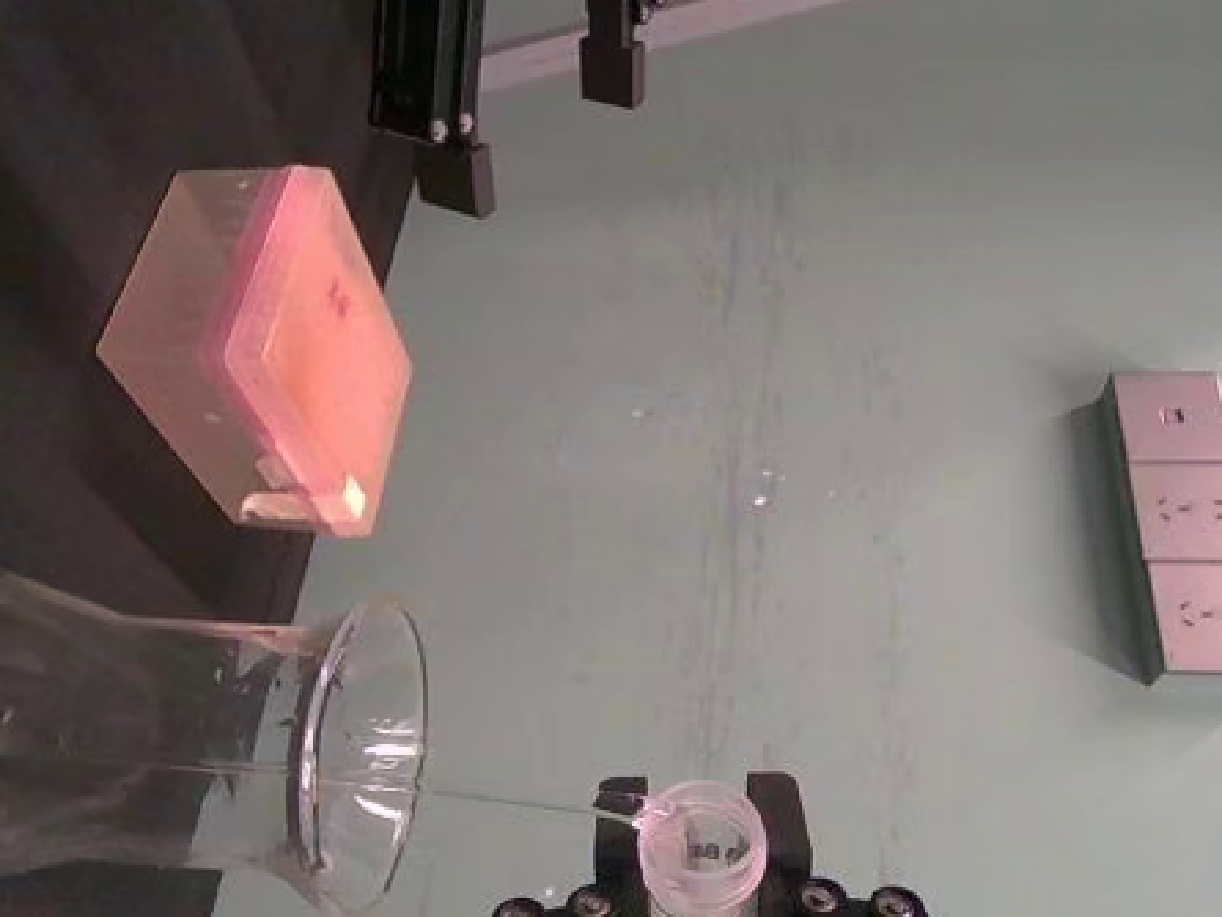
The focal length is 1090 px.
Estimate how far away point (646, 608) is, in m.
0.846
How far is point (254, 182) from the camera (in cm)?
36.6
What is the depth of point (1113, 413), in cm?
88.4
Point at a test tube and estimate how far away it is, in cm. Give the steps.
Location: (704, 846)
Edges: (652, 904), (753, 904)
Size in pixels = 753 − 652 = 101 px
True size ≈ 1.3 cm
Depth = focal length × true size / size in pixels = 1090 × 1.3 / 101 = 14.0 cm
